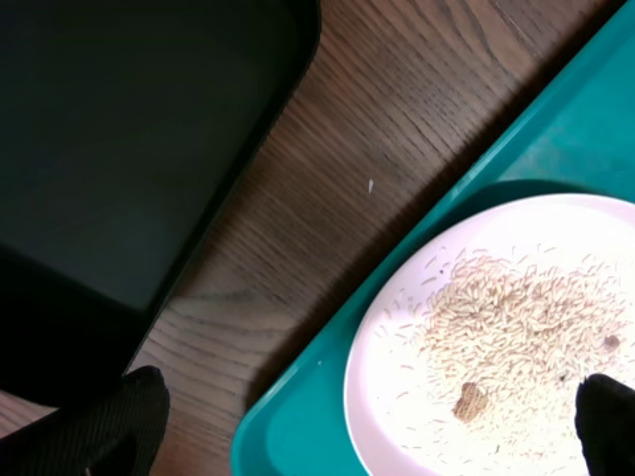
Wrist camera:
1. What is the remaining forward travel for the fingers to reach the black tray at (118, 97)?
Roughly 10.7 cm ahead of the tips.
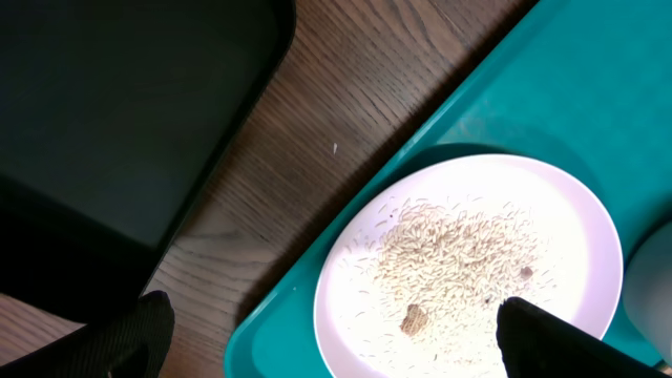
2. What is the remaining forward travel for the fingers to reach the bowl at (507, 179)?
Roughly 10.6 cm ahead of the tips.
